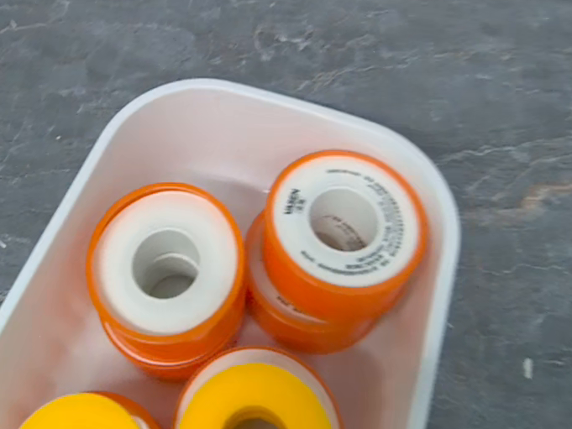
Give me the depth of point (48, 340). Roughly is fine.

245 mm.

Which sits further from the lens, point (10, 150) or point (340, 39)?

Point (340, 39).

Determine the distance from point (10, 150) to point (77, 86). Roughly is fine.

59 mm.

How much distance separates the camera from point (432, 317)? Roughly is fine.

224 mm.

